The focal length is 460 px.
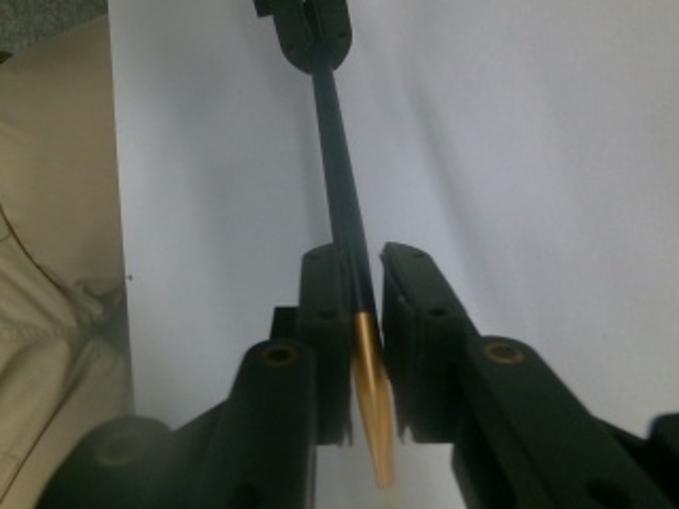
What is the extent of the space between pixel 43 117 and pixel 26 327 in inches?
5.86

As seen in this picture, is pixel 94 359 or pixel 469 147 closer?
pixel 469 147

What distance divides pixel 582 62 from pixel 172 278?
7.16 inches

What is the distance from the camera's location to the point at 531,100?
0.178m

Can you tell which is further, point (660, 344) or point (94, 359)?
point (94, 359)

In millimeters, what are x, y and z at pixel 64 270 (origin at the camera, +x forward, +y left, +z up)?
(332, 203, -12)

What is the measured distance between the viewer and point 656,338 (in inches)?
6.41

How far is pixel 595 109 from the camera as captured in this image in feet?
0.573

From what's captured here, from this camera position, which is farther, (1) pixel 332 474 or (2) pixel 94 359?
(2) pixel 94 359

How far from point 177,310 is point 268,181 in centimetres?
6.5

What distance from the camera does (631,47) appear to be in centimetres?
17.5

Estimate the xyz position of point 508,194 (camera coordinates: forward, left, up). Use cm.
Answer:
(17.5, -6.3, 2.3)

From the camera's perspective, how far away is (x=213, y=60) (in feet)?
0.653

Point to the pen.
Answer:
(340, 160)

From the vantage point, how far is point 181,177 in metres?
0.194

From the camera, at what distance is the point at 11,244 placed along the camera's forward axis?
31.1 centimetres

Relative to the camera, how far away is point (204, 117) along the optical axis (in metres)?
0.196

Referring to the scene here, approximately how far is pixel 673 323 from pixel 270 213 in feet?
0.495
